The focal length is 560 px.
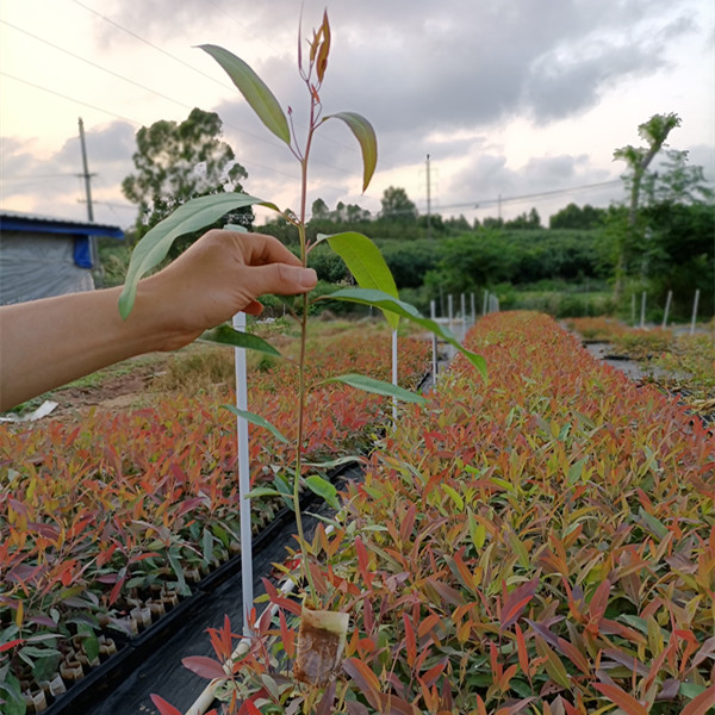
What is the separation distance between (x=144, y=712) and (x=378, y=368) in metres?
3.48

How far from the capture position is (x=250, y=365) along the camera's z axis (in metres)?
5.26

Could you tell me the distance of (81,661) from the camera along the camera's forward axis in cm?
152

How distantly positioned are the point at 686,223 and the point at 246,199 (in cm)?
2105

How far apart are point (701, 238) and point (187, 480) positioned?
2047 cm

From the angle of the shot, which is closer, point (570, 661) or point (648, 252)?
point (570, 661)

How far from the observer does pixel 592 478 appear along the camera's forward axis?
1443 mm

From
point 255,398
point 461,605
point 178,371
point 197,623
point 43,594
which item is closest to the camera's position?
point 461,605

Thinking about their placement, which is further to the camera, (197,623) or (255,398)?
(255,398)

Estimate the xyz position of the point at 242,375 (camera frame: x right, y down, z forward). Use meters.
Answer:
(-0.31, 0.05, 1.48)

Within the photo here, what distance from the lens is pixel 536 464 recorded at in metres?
1.52

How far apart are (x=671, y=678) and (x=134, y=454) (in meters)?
1.87

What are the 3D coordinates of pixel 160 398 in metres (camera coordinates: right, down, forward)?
(-1.46, 0.30, 4.12)

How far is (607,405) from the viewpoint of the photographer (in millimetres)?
2029

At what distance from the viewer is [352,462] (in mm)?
3055

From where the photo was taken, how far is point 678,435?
1.72 meters

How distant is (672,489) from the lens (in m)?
1.35

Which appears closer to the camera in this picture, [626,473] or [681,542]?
[681,542]

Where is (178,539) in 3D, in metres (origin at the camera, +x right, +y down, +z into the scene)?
(-0.57, 0.58, 1.76)

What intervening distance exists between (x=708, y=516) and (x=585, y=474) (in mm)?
271

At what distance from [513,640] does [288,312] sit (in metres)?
0.63

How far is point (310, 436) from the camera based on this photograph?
2.55 metres

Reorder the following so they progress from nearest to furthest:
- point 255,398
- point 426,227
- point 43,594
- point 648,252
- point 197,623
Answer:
point 43,594, point 197,623, point 255,398, point 648,252, point 426,227
